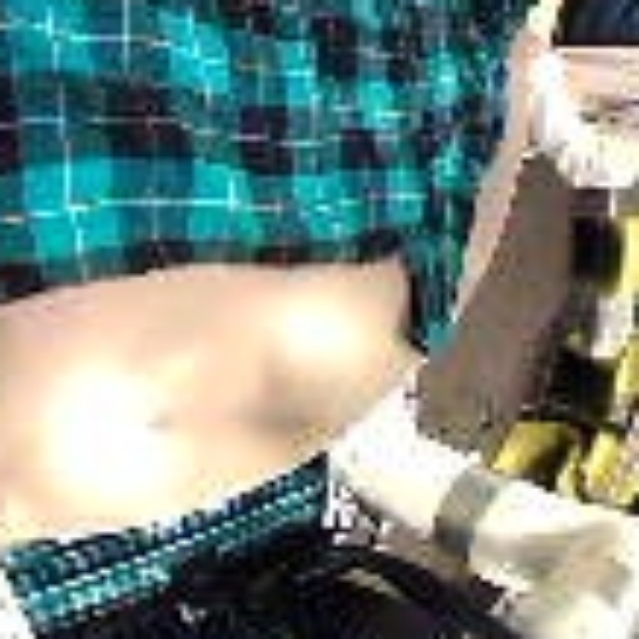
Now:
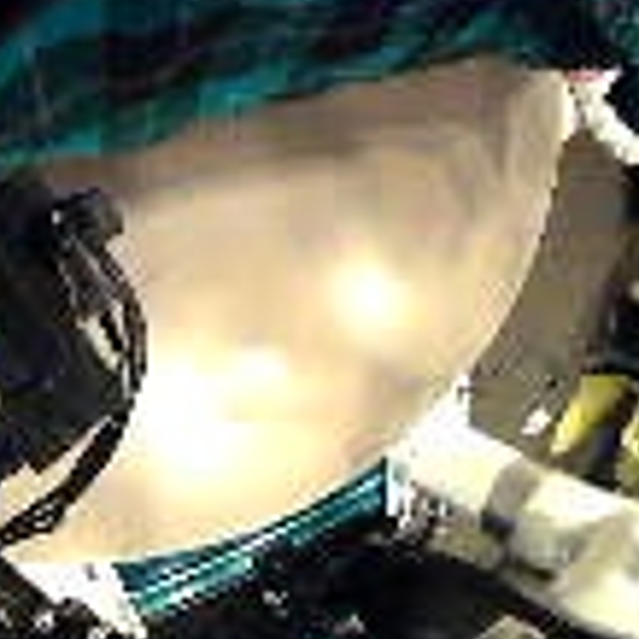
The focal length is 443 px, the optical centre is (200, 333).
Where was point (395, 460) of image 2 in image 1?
[335, 462]
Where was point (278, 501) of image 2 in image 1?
[199, 487]
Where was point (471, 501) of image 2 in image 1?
[419, 515]
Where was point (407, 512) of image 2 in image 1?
[344, 526]
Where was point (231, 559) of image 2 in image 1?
[141, 566]
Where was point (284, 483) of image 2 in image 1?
[207, 466]
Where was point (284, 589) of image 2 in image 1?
[202, 605]
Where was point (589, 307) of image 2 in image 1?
[526, 354]
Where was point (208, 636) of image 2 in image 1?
out of view
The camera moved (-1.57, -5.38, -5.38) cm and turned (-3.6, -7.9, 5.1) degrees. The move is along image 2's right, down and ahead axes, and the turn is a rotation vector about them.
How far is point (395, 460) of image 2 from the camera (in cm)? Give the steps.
Same point in image 1: (335, 462)
Lens distortion: too large to triangulate
Depth by eye ≈ 48.9 cm
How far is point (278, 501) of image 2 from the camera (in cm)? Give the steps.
Same point in image 1: (199, 487)
Lens distortion: too large to triangulate
Depth by eye ≈ 35.1 cm
